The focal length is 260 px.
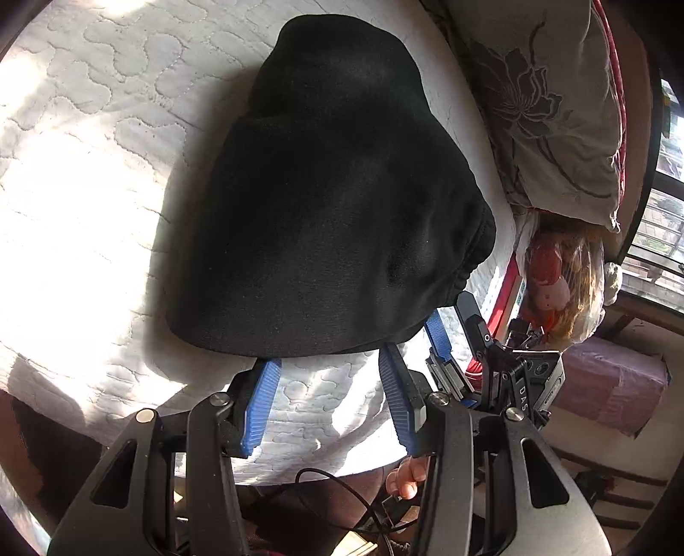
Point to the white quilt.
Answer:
(85,171)

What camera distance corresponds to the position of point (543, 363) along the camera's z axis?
187 millimetres

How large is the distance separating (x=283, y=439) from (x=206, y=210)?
0.200 m

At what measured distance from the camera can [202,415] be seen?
0.219 ft

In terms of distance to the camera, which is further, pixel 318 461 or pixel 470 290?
pixel 470 290

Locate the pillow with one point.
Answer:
(551,98)

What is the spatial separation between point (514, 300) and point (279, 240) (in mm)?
782

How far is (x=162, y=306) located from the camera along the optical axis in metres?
0.107

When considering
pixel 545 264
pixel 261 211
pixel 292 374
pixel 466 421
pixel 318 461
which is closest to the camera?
pixel 466 421

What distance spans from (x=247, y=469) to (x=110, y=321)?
7.54 inches

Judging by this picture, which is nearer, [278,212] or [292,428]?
[278,212]

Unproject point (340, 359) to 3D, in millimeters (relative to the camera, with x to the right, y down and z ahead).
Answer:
(9, 64, 207)

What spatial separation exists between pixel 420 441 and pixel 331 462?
25.9 centimetres

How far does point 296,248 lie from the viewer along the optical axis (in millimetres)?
93

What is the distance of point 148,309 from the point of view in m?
0.103

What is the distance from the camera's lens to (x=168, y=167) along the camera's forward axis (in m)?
0.092

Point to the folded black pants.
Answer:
(334,205)

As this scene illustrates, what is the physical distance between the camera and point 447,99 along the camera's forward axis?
21.6 cm

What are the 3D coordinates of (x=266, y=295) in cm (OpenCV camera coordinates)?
(-2.4, 0.6, 9.6)

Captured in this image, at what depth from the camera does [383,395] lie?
0.276 m
